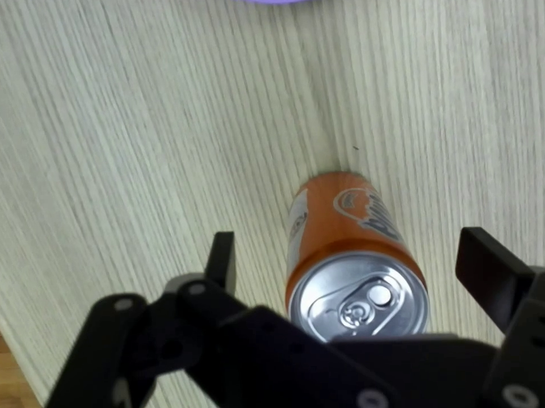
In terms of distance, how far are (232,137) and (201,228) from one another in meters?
0.062

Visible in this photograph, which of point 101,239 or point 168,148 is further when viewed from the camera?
point 101,239

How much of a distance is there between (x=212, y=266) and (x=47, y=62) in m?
0.184

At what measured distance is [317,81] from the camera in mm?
232

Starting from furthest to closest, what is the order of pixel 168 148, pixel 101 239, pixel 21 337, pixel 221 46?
pixel 21 337
pixel 101 239
pixel 168 148
pixel 221 46

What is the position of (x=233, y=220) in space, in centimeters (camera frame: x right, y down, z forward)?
(-2.5, 1.0, 26.3)

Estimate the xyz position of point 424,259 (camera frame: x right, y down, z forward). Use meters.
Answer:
(0.097, 0.035, 0.265)

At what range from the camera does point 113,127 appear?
24.8 centimetres

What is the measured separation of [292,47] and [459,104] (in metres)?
0.098

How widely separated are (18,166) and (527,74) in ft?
0.989

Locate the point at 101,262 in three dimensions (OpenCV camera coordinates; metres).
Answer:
(-0.115, 0.040, 0.279)

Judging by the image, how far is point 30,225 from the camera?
0.272 m

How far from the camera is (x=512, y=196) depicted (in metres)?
0.248

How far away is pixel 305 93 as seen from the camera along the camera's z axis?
235 millimetres

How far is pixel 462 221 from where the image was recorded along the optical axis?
0.255m

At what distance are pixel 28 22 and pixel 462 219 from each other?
0.904 feet

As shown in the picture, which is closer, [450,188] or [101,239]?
[450,188]

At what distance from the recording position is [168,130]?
24.6 cm

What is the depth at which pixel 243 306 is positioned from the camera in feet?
0.348

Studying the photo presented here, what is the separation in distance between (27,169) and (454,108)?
25.8cm

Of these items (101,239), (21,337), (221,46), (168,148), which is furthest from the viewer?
(21,337)

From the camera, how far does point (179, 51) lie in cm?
23.1
